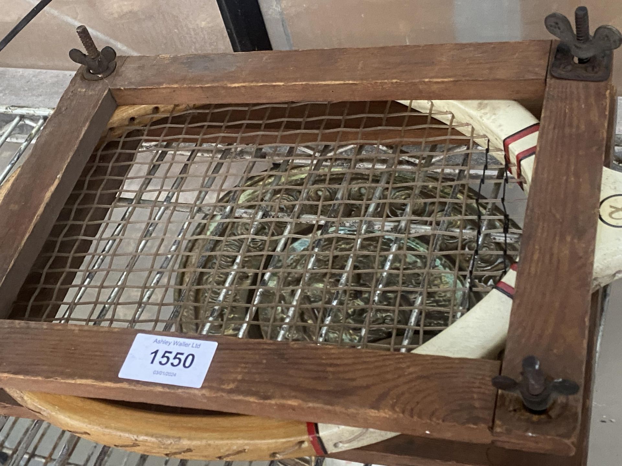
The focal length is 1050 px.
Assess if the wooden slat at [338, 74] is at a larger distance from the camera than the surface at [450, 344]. Yes
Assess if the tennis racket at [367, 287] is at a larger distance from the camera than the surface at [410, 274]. No
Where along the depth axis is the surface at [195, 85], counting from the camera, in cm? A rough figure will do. Looks like 56 cm.
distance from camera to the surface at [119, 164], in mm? Approximately 585 mm.
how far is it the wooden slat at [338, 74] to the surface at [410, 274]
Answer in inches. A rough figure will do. 7 in
